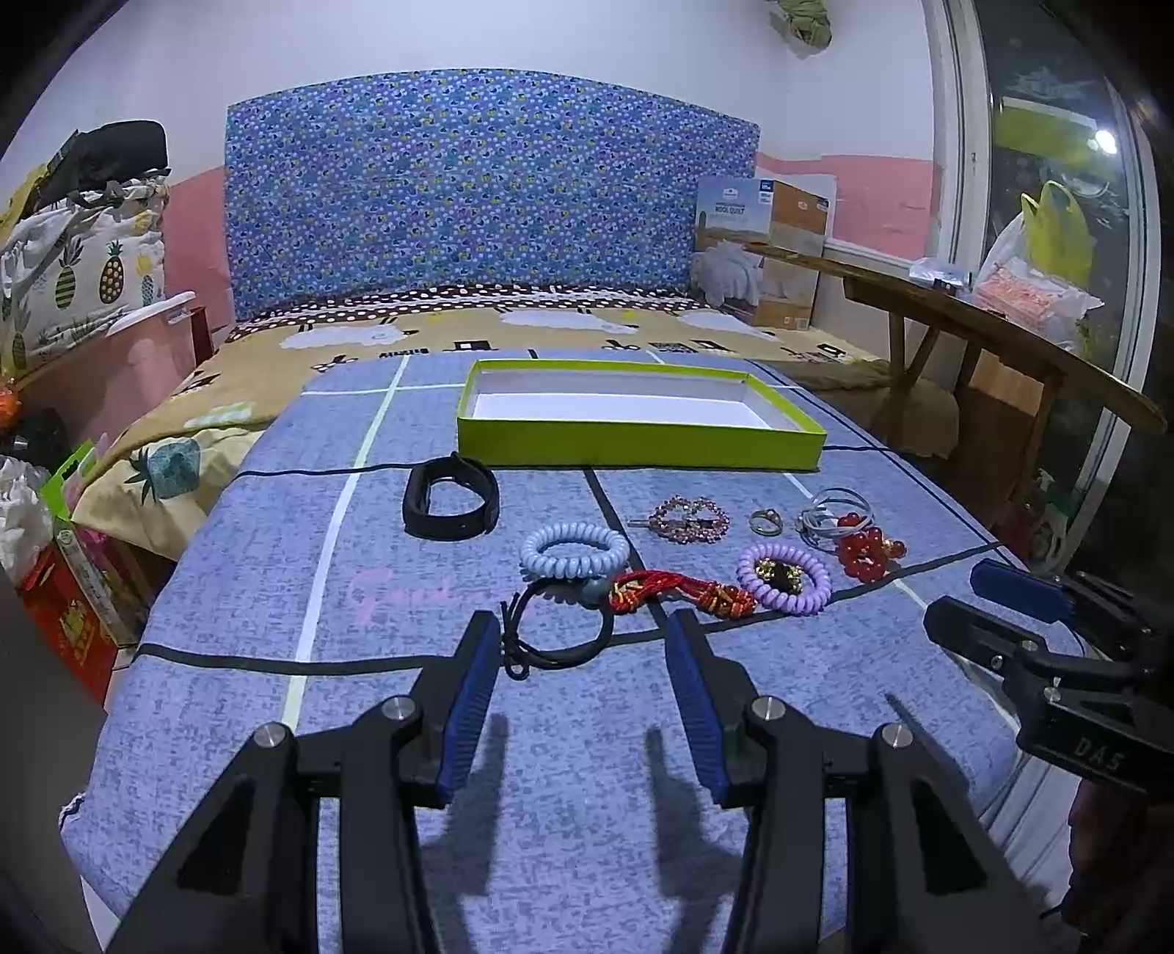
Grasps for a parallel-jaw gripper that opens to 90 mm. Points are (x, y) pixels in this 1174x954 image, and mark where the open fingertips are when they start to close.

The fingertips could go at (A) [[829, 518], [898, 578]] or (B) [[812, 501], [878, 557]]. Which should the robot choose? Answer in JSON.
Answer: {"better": "A", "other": "finger_hits_object"}

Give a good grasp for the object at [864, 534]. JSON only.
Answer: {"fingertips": [[828, 520], [897, 577]]}

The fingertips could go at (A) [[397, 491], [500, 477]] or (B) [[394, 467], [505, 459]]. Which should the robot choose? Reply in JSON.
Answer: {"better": "A", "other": "slips"}

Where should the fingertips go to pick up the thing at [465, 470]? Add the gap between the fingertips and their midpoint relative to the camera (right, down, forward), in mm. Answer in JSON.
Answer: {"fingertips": [[390, 501], [514, 489]], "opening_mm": 74, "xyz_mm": [-75, -5, 255]}

